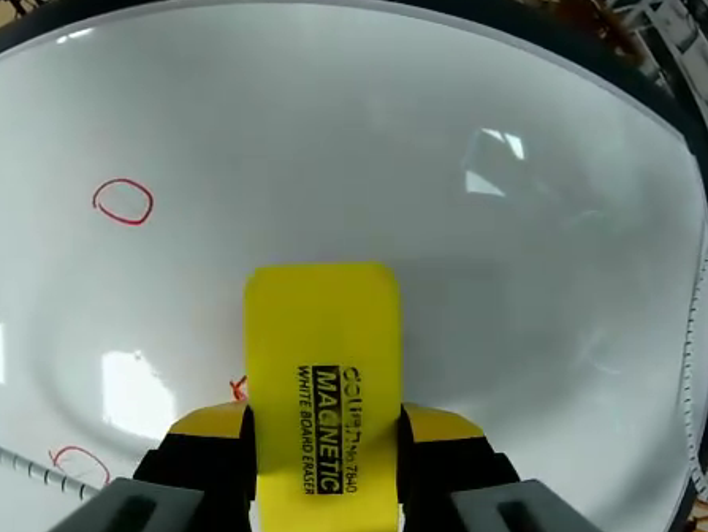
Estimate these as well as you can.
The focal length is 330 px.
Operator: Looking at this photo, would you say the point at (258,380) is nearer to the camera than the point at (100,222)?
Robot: Yes
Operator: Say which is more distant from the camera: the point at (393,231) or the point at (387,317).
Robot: point at (393,231)
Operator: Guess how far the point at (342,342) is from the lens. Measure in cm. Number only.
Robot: 9.4
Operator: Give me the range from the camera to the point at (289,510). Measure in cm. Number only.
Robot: 8.2
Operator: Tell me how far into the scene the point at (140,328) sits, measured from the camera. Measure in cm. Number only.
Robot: 12.6
